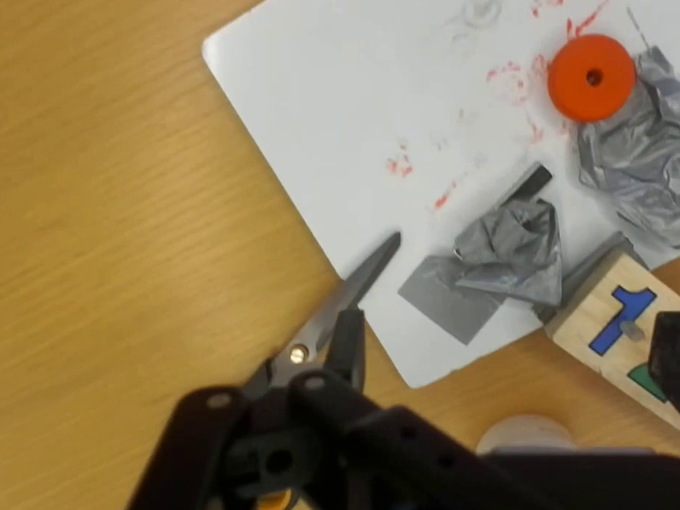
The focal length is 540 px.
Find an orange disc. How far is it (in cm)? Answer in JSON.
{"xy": [593, 74], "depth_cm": 24.4}
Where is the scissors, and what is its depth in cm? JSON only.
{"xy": [346, 359], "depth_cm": 12.7}
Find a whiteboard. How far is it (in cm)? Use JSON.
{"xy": [382, 82], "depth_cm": 25.2}
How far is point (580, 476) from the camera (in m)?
0.090
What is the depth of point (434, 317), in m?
0.284
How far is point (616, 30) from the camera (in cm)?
24.4
